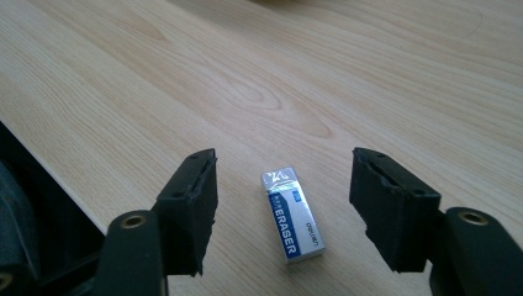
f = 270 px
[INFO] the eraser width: 1.7 cm
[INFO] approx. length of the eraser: 4.3 cm
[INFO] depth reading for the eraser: 11.7 cm
